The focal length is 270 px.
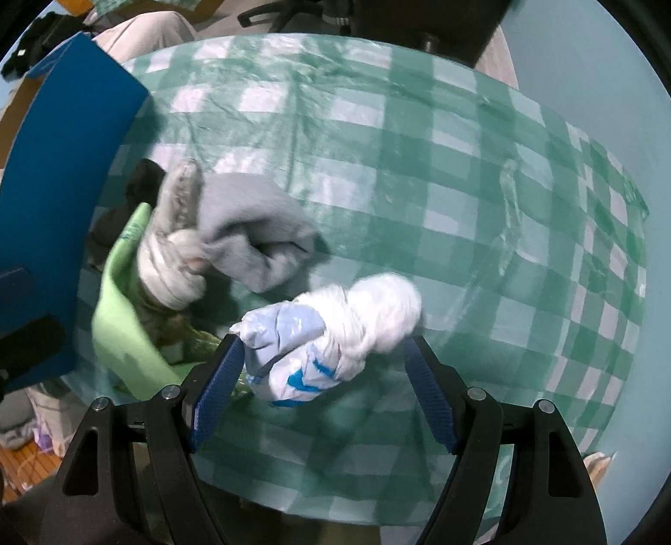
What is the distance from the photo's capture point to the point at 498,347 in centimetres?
14.3

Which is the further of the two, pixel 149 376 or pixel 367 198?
pixel 367 198

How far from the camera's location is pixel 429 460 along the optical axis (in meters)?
0.142

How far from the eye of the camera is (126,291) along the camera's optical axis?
0.111m

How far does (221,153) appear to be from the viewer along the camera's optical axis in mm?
152

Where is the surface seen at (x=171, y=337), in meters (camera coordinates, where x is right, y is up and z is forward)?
(-0.093, -0.037, 0.128)

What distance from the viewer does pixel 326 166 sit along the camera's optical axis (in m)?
0.149

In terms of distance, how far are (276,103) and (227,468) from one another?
0.267m

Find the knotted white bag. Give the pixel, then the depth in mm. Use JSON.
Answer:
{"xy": [330, 333], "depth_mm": 108}

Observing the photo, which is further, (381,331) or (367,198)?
(367,198)

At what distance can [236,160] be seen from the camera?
0.152m

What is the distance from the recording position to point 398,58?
14.6cm

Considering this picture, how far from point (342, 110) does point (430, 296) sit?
0.128 metres

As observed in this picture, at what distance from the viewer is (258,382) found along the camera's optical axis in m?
0.104

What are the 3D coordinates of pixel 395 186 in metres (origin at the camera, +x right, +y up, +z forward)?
(0.035, 0.050, 0.148)

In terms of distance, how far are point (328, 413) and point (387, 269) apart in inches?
3.68

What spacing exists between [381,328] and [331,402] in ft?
0.221

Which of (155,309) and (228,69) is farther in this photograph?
(228,69)
